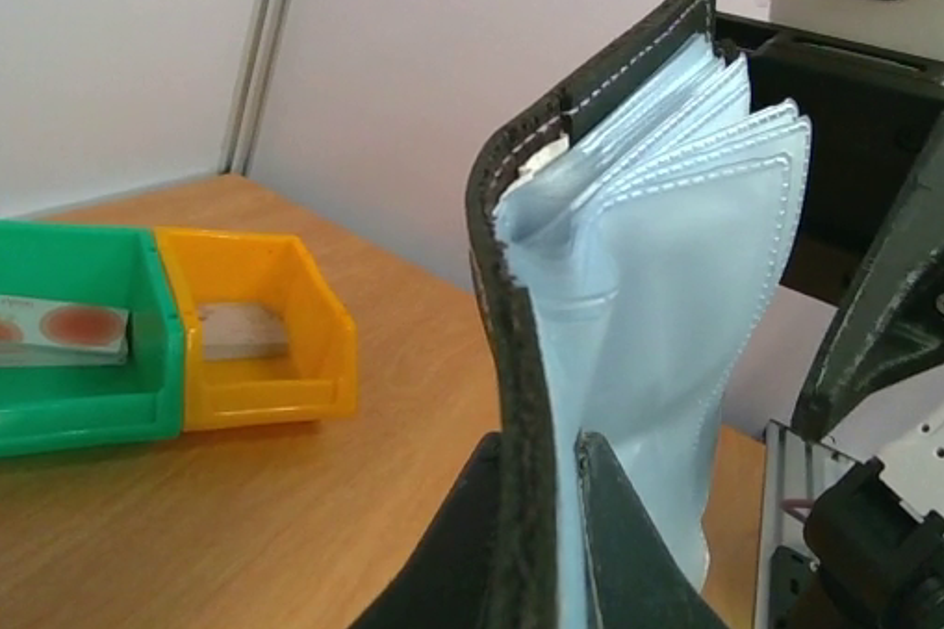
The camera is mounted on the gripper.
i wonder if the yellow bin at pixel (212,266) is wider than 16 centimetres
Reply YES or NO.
NO.
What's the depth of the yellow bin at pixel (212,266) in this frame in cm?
60.2
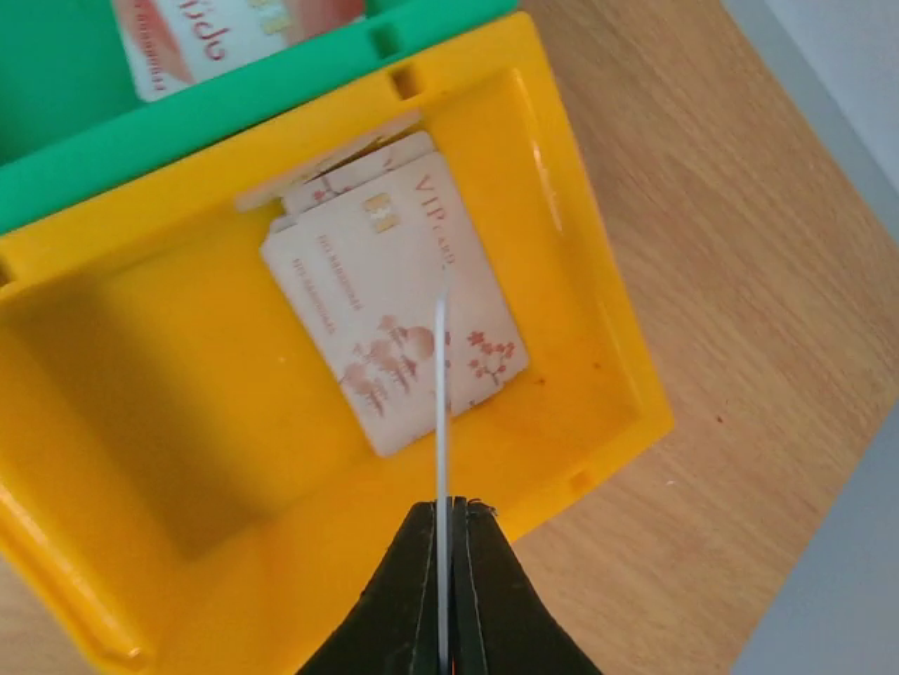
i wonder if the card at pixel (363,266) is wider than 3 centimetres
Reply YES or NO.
YES.
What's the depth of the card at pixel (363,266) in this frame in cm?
18.0
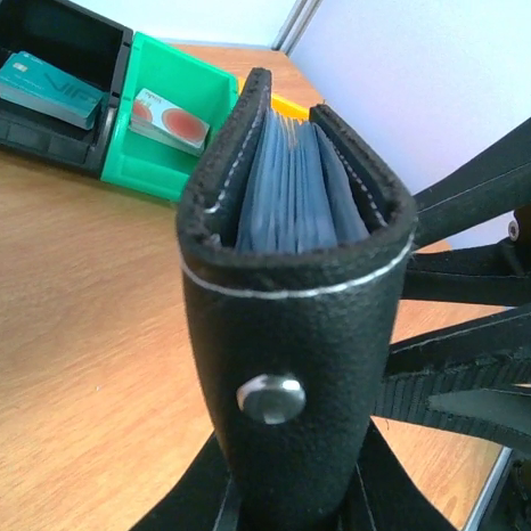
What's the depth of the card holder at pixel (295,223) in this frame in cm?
5.3
